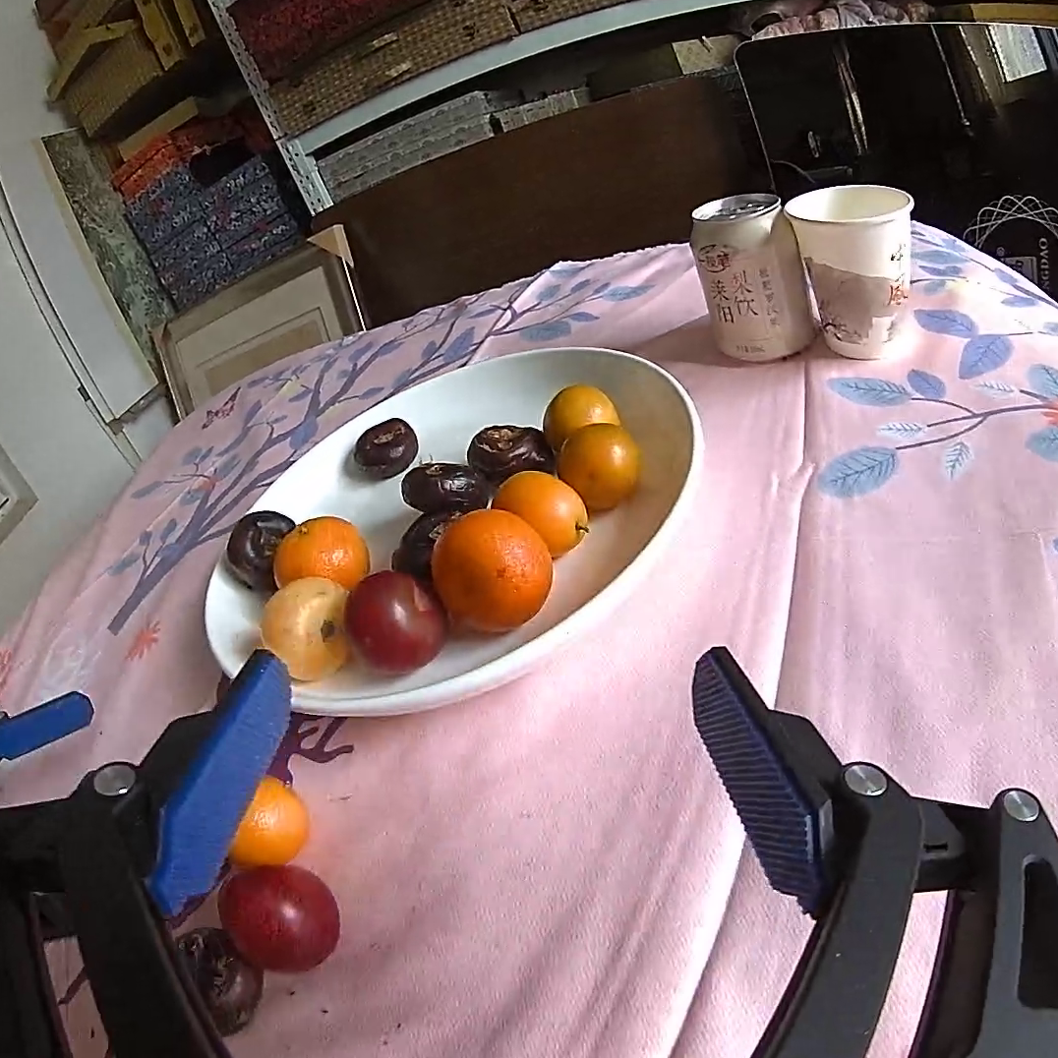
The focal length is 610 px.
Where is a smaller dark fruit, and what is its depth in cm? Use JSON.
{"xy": [388, 444], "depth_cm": 36.2}
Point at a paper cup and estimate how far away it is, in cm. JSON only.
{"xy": [852, 232], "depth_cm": 23.5}
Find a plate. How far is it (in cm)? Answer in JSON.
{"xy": [448, 409], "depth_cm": 38.4}
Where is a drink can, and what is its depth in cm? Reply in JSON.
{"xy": [743, 241], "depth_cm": 28.3}
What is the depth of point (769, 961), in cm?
10.7
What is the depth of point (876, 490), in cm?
21.2
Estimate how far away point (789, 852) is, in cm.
6.3
